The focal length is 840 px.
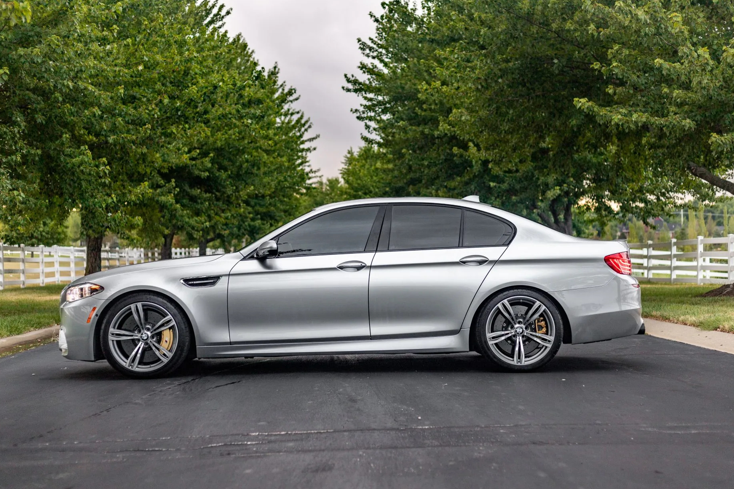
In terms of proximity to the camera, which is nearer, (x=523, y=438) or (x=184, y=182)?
(x=523, y=438)

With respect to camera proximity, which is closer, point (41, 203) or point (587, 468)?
point (587, 468)

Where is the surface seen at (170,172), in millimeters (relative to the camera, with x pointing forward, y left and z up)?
(27123, 6342, 2322)

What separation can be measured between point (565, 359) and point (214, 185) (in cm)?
2085

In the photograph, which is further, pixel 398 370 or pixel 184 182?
pixel 184 182

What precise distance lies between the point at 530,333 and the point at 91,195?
1104 centimetres

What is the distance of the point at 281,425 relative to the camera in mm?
5578

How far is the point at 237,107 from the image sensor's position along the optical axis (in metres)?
26.1

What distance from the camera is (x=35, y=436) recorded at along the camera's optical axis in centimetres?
548

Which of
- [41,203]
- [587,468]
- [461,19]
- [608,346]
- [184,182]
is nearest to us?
[587,468]

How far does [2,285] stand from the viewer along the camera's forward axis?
88.2 feet

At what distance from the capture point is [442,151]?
1104 inches

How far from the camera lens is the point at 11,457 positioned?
4.94m

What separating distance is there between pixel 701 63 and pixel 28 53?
1114cm

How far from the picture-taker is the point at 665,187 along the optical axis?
26528 millimetres

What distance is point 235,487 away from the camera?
4.19 metres

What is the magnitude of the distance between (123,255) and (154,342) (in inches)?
1495

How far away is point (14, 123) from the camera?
1463 cm

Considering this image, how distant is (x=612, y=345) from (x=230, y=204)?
20.1 metres

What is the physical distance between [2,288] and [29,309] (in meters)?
11.1

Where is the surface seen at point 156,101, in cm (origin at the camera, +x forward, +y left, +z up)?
(2236, 560, 381)

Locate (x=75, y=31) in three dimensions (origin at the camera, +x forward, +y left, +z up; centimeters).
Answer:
(1483, 514, 377)

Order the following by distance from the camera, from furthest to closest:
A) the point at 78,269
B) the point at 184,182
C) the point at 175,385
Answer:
the point at 78,269 → the point at 184,182 → the point at 175,385
